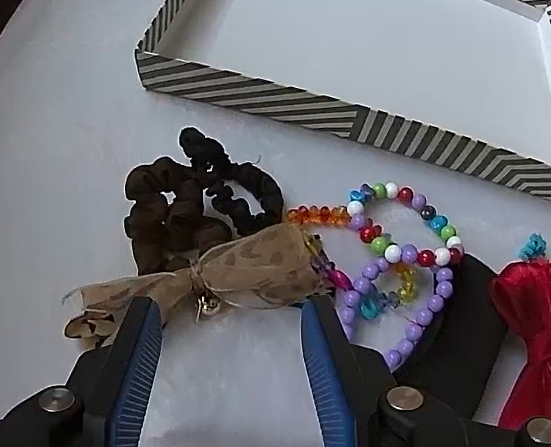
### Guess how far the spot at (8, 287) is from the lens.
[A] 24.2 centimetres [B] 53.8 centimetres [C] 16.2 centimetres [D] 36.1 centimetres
A

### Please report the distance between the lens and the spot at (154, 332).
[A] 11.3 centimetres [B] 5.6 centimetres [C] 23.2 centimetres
A

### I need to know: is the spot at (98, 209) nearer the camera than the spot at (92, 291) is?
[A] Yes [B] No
B

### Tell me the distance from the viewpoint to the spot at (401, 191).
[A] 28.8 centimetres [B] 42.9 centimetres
A

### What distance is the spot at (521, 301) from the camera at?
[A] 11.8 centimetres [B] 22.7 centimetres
B

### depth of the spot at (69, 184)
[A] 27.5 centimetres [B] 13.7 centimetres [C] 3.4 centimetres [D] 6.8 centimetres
A

